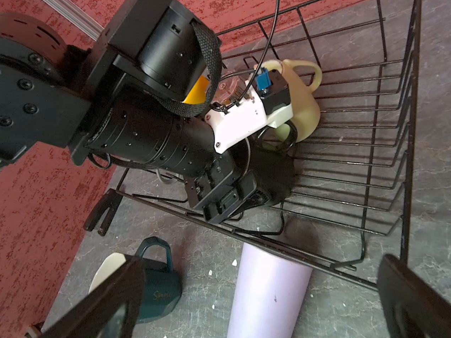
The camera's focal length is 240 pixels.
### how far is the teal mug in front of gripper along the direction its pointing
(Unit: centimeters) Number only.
15.9

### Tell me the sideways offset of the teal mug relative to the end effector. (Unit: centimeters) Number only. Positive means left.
14.6

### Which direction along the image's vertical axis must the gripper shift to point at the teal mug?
down

